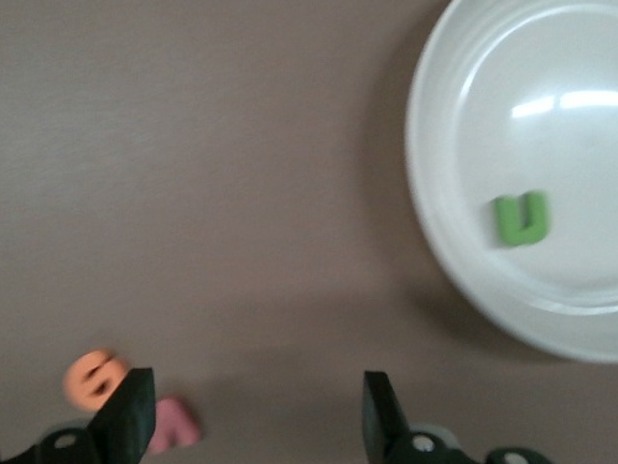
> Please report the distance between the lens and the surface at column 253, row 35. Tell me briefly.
23 cm, roughly.
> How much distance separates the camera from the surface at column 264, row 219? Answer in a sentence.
I'd estimate 23 cm.
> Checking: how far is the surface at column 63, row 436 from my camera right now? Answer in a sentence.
The surface at column 63, row 436 sits about 11 cm away.
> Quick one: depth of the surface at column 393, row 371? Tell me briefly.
Around 24 cm.
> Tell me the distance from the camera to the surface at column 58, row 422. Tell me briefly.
About 23 cm from the camera.
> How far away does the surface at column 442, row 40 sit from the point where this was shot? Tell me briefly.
21 cm or so.
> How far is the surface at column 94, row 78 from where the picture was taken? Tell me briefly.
22 cm or so.
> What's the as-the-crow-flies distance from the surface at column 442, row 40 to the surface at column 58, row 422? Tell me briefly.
About 25 cm, straight-line.
